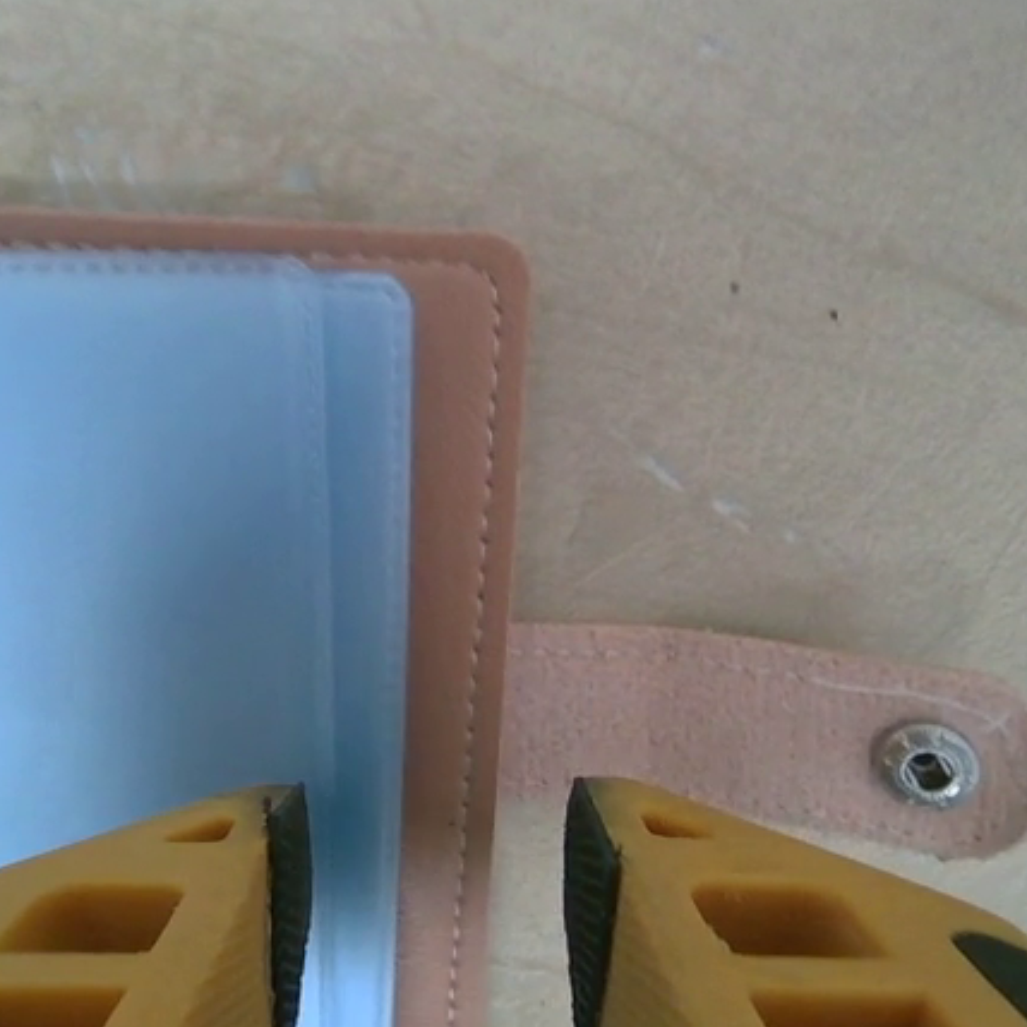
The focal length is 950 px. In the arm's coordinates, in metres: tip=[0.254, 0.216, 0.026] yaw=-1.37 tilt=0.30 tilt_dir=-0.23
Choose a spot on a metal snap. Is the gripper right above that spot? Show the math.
Metal snap: at (927, 761)
Spot straight below the gripper: (426, 764)
Error right in the picture ≈ 0.063 m
Error up in the picture ≈ -0.006 m
Picture right, in the arm's axes = (cos(yaw), sin(yaw)) = (cos(-1.37), sin(-1.37)) = (0.199, -0.980)
Picture up, in the arm's axes = (-sin(yaw), cos(yaw)) = (0.980, 0.199)
Move = error right × picture right + error up × picture up = 0.063 × (0.199, -0.980) + (-0.006) × (0.980, 0.199) = (0.007, -0.063) m
Target = tip + move = (0.254, 0.216) + (0.007, -0.063) = (0.261, 0.153) m
Length of the move = √(0.007² + (-0.063)²) = 0.063 m
Lined up (within 0.02 m)? 0.063 ≥ 0.02, so no
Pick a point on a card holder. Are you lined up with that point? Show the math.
Card holder: at (452, 538)
Spot straight below the gripper: (426, 764)
Error right in the picture ≈ 0.002 m
Error up in the picture ≈ 0.026 m
Picture right, in the arm's axes = (cos(yaw), sin(yaw)) = (cos(-1.37), sin(-1.37)) = (0.199, -0.980)
Picture up, in the arm's axes = (-sin(yaw), cos(yaw)) = (0.980, 0.199)
Move = error right × picture right + error up × picture up = 0.002 × (0.199, -0.980) + 0.026 × (0.980, 0.199) = (0.026, 0.003) m
Target = tip + move = (0.254, 0.216) + (0.026, 0.003) = (0.280, 0.219) m
Length of the move = √(0.026² + 0.003²) = 0.026 m
Lined up (within 0.02 m)? 0.026 ≥ 0.02, so no
